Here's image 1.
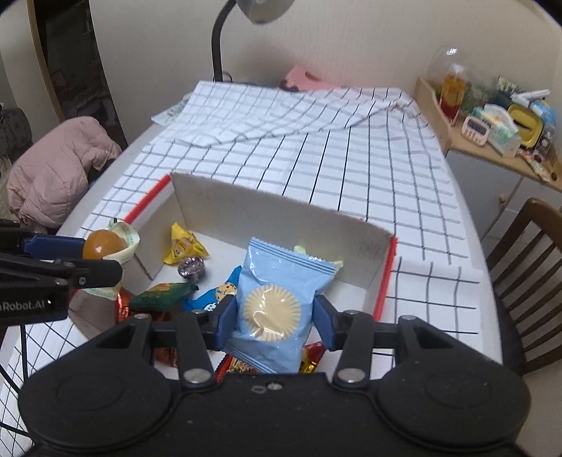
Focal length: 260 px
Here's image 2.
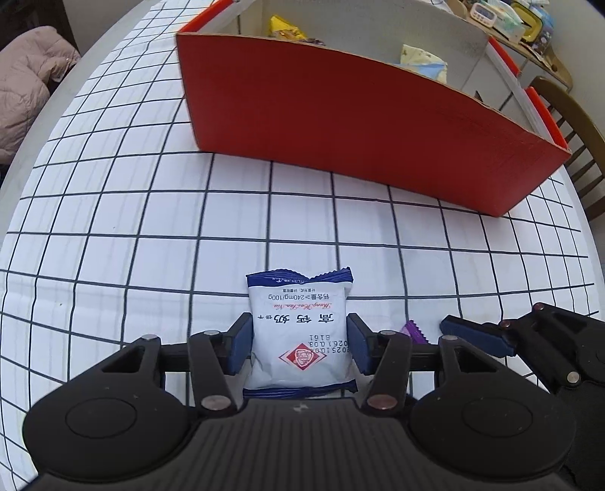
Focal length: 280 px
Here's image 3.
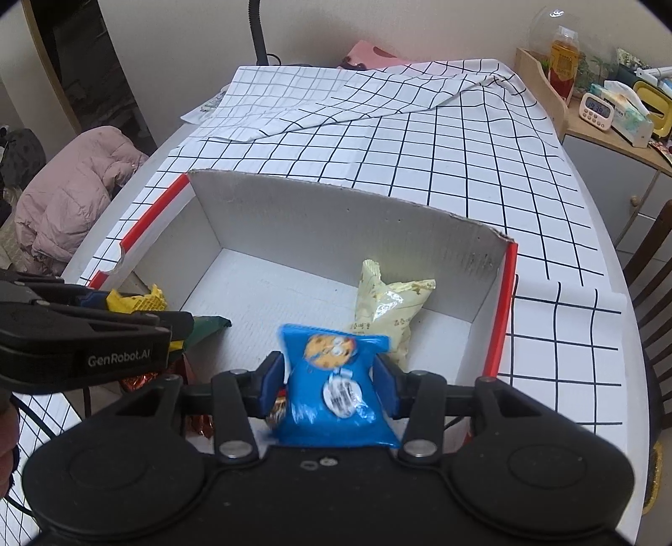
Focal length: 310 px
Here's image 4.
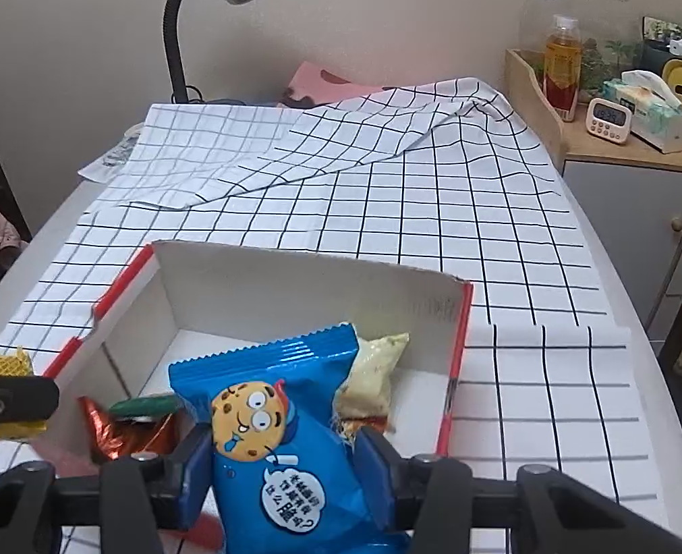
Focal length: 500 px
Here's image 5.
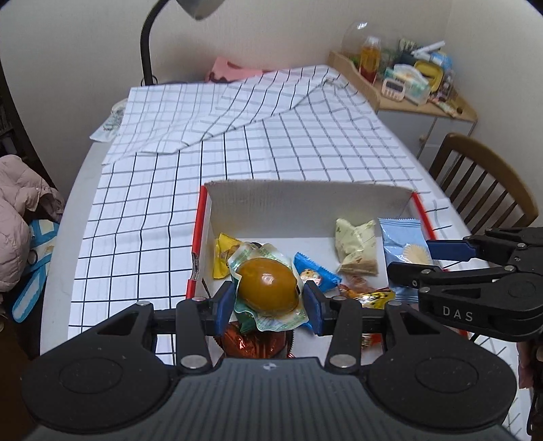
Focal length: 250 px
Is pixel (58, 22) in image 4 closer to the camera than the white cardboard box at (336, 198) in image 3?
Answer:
no
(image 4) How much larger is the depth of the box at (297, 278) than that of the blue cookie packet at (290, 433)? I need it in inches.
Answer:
approx. 11.2 inches
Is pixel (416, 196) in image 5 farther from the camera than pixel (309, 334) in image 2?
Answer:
yes
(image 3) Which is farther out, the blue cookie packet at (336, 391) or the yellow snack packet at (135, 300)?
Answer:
the yellow snack packet
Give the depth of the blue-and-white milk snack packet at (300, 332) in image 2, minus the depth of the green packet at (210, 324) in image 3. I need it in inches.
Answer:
-4.1 inches
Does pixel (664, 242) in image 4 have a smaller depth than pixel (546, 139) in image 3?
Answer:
no
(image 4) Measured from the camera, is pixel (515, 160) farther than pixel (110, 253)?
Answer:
yes
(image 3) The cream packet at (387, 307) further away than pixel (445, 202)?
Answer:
no
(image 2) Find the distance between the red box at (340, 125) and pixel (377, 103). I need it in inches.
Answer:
approx. 1.2 inches
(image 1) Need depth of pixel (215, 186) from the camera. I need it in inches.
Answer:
approx. 11.7 inches
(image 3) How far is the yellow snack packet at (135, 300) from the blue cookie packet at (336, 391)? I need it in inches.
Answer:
approx. 5.6 inches
